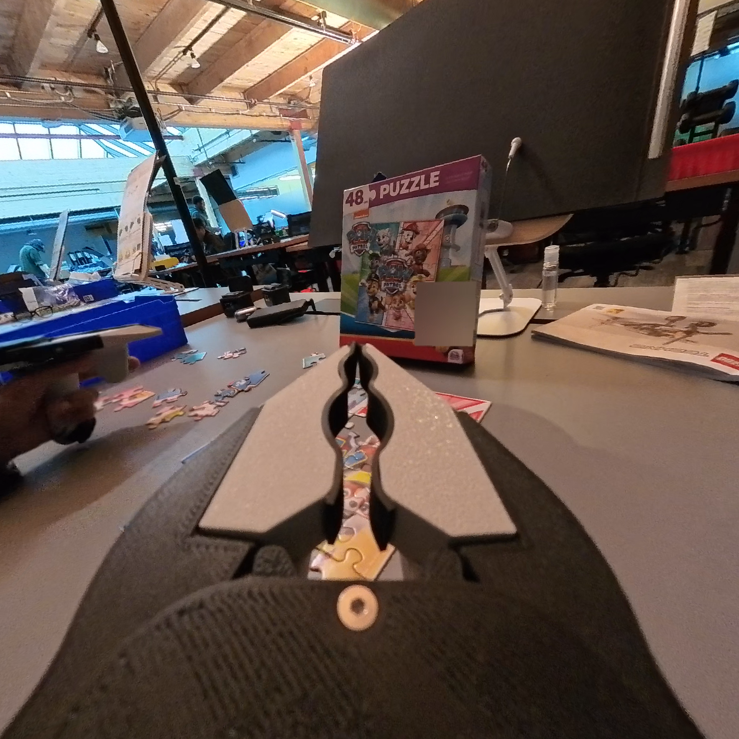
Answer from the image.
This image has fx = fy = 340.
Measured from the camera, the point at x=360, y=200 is 43.0 cm away.
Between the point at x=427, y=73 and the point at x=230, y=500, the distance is 55.4 cm.
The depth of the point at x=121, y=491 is 29.5 cm.
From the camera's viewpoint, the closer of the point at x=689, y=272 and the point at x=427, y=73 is the point at x=427, y=73.
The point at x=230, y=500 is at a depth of 6.8 cm.
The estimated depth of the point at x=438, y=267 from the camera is 37.7 cm.
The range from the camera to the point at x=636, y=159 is 31.3 cm.
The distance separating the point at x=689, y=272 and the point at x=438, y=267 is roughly 315.8 cm.
